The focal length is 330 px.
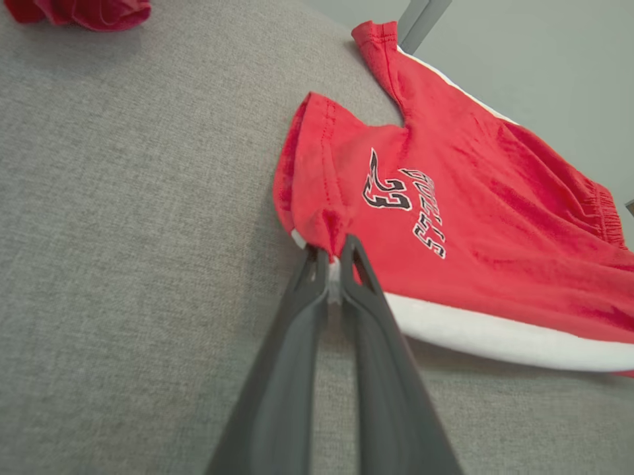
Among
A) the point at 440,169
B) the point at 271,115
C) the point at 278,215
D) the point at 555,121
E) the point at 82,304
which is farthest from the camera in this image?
the point at 555,121

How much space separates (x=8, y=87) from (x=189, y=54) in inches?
3.30

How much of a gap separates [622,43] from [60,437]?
929 millimetres

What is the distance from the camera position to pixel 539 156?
0.305m

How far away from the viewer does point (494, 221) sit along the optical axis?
22.7 centimetres

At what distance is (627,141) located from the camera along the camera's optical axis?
750 mm

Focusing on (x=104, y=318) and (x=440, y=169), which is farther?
(x=440, y=169)

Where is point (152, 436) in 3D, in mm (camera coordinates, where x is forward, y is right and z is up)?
(96, -49, -59)

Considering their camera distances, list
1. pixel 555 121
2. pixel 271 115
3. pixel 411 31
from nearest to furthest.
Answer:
pixel 271 115, pixel 411 31, pixel 555 121

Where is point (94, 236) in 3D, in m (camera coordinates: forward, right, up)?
(0.110, -0.076, 0.000)

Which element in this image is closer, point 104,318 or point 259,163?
point 104,318

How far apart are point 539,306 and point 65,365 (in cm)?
23.1

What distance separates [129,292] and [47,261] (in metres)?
0.026

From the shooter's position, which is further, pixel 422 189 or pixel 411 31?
pixel 411 31

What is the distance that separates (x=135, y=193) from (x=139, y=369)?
0.063 meters

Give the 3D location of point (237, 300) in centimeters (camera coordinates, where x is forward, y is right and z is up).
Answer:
(12.3, -3.0, -2.4)

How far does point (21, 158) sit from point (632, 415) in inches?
14.22

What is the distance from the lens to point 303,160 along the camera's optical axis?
15.5 cm

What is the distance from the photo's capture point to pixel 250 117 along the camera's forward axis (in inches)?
6.65

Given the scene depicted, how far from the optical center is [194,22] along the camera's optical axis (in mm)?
187

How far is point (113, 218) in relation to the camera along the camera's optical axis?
11.5 centimetres

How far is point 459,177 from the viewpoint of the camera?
23.3 centimetres

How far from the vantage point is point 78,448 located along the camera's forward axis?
8.8cm
